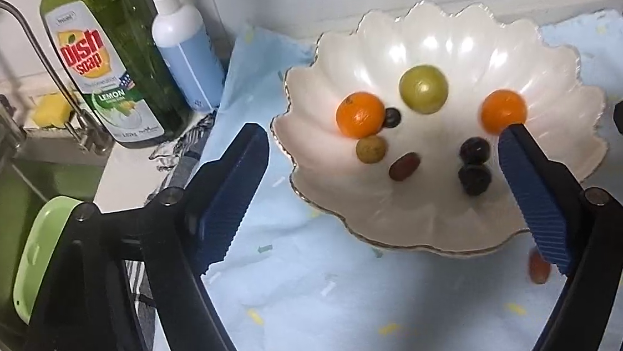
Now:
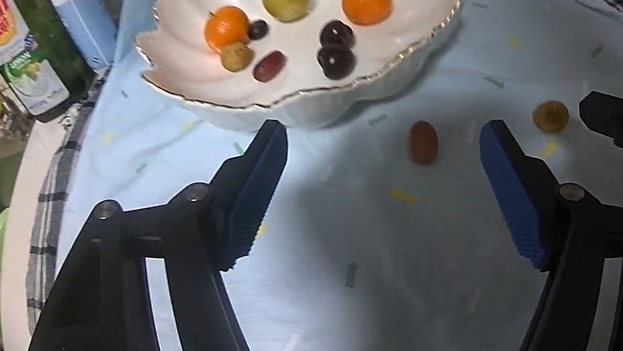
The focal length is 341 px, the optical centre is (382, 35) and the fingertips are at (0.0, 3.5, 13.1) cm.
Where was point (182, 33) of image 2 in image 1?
[312, 112]
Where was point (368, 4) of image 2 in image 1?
[507, 119]
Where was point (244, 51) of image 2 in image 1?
[379, 144]
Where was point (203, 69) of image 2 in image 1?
[335, 156]
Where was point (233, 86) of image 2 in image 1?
[367, 182]
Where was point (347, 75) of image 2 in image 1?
[483, 192]
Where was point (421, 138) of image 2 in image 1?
[537, 259]
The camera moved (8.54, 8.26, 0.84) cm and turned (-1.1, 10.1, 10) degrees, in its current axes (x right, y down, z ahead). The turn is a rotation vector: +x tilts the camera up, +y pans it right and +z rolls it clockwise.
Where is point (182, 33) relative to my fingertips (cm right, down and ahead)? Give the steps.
In image 1: (312, 112)
Lens distortion: noticeable, but triangulation still works here
Corrected for the turn = (312, 112) rotated by (1.1, -10.1, -10) degrees = (262, 126)
Shift in y = 126 - 33 = 93 px
Pixels from centre = 126 - 35 = 91 px
Depth = (focal length · move down - pixels from centre · move ahead) / shift = (341 · 8.26 - 91 · 0.84) / 93 = (2816.66 - 76.44) / 93 = 2740.22 / 93 = 29.5 cm
Right of the camera ≈ -19.8 cm
Down from the camera ≈ -0.2 cm
From the fingertips = (right, down, depth) - fingertips = (-19.8, -0.2, 29.5) - (0.0, 3.5, 13.1) = (-19.8, -3.7, 16.4) cm
Would closing now pinch that exact spot? no
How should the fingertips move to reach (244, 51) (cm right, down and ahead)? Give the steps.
In image 1: (379, 144)
Lens distortion: too large to triangulate
Estimated depth ≈ 27.9 cm
Right of the camera ≈ -12.0 cm
Down from the camera ≈ 1.4 cm
From the fingertips = (right, down, depth) - fingertips = (-12.0, 1.4, 27.9) - (0.0, 3.5, 13.1) = (-12.0, -2.1, 14.8) cm
Would closing now pinch that exact spot? no
